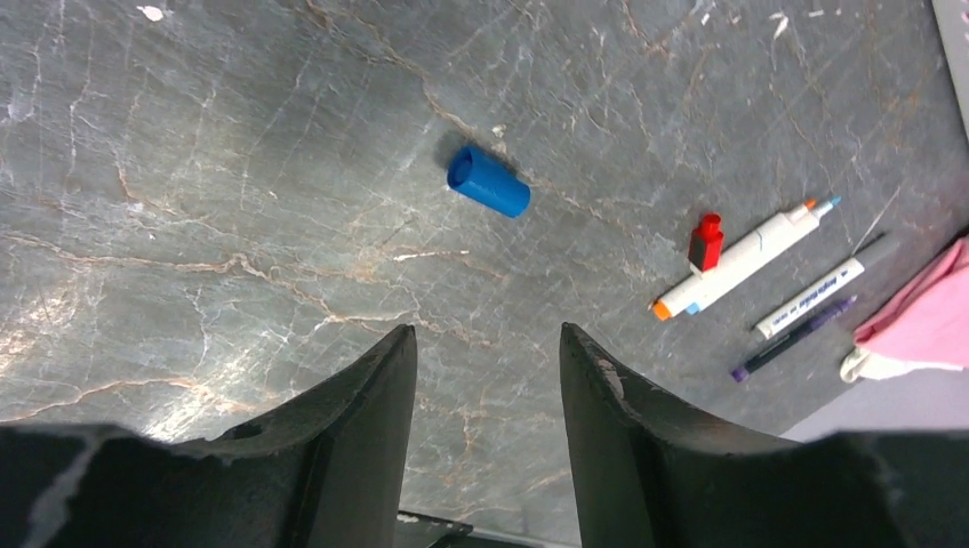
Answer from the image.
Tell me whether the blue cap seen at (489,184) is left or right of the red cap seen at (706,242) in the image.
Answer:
left
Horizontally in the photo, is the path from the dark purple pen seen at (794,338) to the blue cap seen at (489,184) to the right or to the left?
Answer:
left
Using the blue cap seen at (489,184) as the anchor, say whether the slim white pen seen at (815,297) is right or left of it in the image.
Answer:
right
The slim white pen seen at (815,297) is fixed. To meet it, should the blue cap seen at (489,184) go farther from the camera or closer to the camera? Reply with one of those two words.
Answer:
farther
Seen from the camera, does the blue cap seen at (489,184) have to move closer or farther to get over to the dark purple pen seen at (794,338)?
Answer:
farther
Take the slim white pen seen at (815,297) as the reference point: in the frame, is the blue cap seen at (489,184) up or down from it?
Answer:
up
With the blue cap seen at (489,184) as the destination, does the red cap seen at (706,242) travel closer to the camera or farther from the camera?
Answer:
closer
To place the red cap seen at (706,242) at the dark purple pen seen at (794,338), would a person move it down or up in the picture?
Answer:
down
